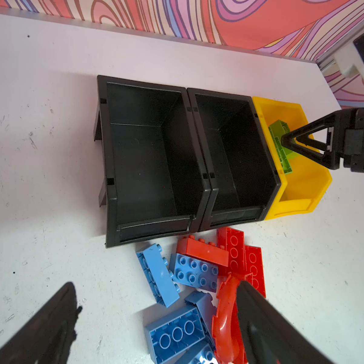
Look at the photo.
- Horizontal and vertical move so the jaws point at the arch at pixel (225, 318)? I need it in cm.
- Move 7.9 centimetres right and 14.8 centimetres down to align with the arch at pixel (225, 318).
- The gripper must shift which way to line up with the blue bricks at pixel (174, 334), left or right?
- right
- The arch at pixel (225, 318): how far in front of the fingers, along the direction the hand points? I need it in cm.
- About 7.7 centimetres.
